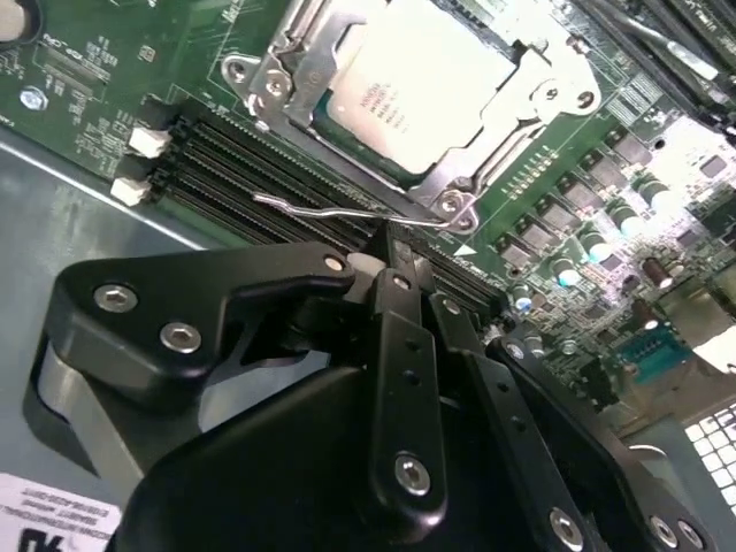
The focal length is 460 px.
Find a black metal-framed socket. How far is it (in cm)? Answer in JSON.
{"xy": [489, 151], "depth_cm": 15.0}
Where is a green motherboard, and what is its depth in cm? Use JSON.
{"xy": [105, 69], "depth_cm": 14.5}
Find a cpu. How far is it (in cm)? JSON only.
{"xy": [428, 78], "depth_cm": 13.6}
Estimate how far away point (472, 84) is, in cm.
13.7
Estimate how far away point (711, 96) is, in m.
0.138
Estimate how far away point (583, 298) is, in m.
0.194
